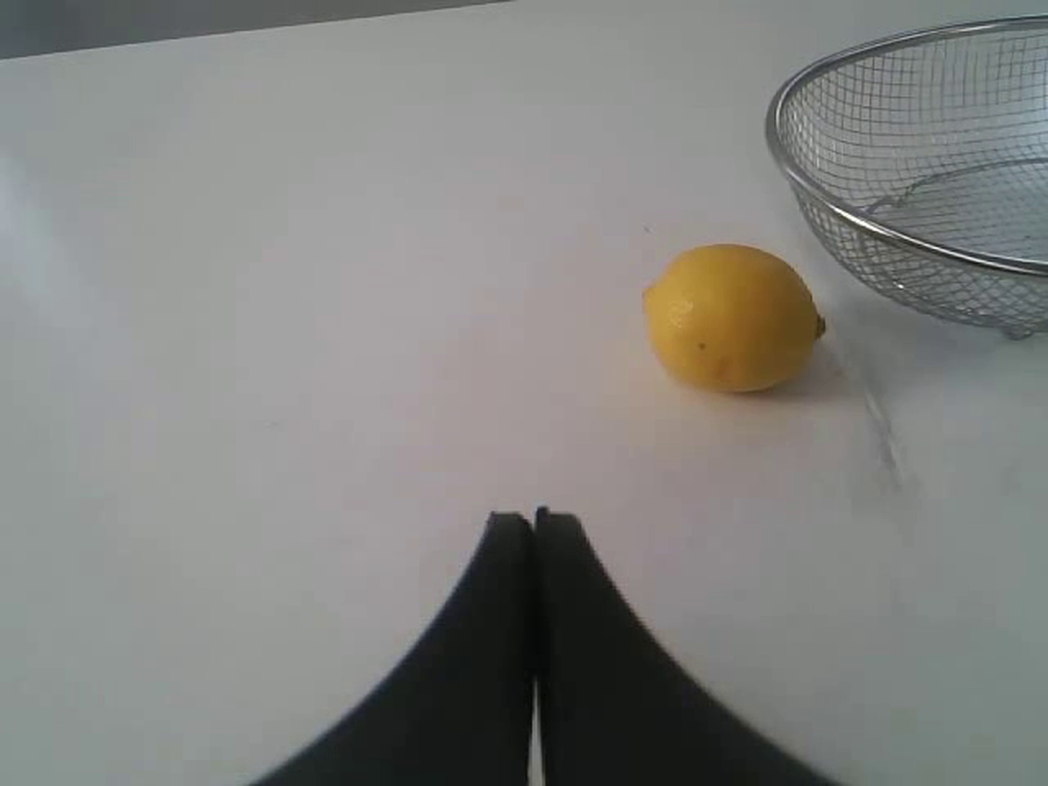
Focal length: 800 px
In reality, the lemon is 6 cm wide.
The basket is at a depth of 30 cm.
